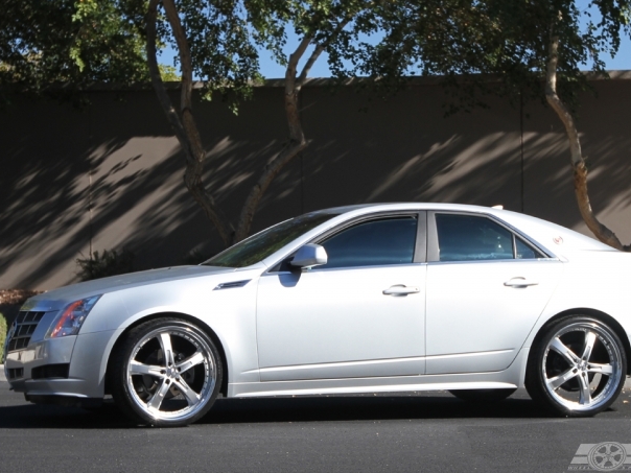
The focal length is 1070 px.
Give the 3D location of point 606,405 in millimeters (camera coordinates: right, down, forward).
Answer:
(2149, 1250, 7833)

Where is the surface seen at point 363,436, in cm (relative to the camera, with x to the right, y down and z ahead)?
(32, 133, 709)

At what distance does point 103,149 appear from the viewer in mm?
17580

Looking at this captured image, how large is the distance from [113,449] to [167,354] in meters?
0.86

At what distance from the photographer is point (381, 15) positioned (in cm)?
1395

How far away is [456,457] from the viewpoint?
250 inches

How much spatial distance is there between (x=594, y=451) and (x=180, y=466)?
2502 millimetres

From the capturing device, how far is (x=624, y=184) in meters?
16.8

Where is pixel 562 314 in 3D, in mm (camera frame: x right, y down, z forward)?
(1823, 578, 7834)

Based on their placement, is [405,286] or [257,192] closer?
[405,286]

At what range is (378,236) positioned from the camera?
7.82 meters

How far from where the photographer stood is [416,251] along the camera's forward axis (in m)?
7.78

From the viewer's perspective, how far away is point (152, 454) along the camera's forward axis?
6384 mm

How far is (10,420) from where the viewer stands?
7.90m

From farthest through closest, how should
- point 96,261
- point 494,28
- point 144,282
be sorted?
point 96,261 → point 494,28 → point 144,282

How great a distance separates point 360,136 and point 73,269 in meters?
5.19

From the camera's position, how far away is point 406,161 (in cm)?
1711

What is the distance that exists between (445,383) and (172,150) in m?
10.7

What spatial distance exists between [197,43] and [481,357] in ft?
29.2

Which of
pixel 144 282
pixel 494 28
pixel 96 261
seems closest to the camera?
pixel 144 282

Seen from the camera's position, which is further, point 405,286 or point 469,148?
point 469,148

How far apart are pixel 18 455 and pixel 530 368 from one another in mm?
3619

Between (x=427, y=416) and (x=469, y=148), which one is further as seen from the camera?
(x=469, y=148)
